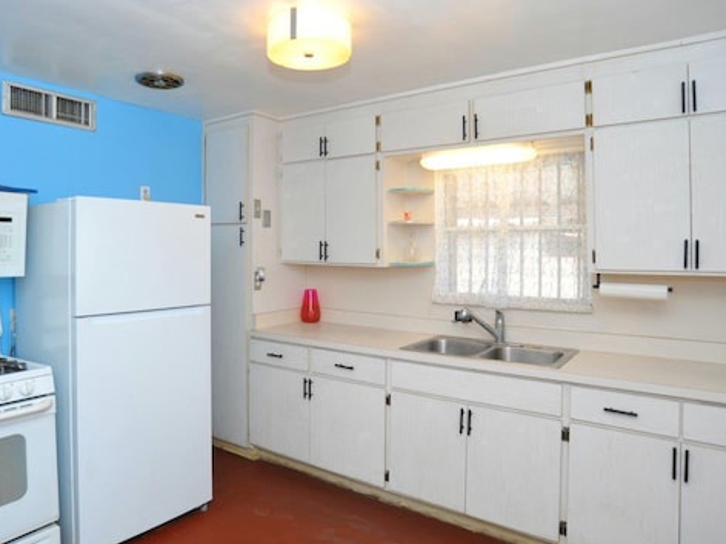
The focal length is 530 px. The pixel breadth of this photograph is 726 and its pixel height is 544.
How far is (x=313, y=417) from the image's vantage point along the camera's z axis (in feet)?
10.3

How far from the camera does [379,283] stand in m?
3.61

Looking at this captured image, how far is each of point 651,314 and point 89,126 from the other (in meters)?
3.20

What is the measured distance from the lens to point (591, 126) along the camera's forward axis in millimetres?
2560

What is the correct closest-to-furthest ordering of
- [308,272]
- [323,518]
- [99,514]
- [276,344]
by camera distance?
[99,514] < [323,518] < [276,344] < [308,272]

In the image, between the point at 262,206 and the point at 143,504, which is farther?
the point at 262,206

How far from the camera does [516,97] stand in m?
2.72

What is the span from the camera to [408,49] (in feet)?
7.98

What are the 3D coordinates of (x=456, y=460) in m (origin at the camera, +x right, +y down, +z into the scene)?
(0.45, 0.94, 2.66)

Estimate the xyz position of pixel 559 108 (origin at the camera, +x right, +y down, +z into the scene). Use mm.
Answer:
(935, -789, 2622)

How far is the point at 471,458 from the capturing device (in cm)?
262

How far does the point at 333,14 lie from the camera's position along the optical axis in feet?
6.54

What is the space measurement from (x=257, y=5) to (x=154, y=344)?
5.20ft

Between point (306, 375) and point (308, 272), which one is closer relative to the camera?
point (306, 375)

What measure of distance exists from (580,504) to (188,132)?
10.3 feet

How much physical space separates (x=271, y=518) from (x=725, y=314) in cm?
241

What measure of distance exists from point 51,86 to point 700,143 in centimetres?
319

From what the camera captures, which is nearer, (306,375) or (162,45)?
(162,45)

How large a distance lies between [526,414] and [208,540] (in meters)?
1.63

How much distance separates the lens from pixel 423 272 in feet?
11.3

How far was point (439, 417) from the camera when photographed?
106 inches

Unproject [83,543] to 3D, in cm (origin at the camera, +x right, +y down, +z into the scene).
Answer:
(-123, 119, 222)

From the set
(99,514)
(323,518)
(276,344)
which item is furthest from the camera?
(276,344)
